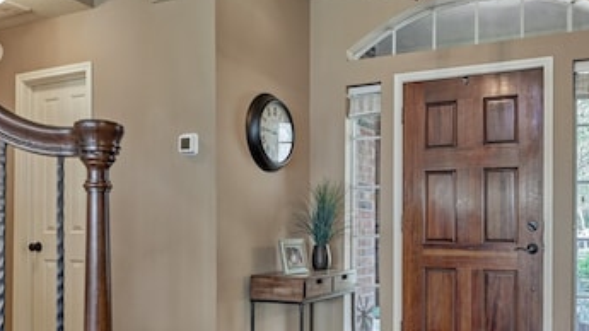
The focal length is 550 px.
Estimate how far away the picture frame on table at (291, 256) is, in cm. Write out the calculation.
Endpoints: (293, 238), (293, 274)
Physical size ≈ 24.4 cm
Size in the image = 274 - 238 = 36 px
Depth = focal length · physical size / size in the image = 550 · 24.4 / 36 = 372.8 cm
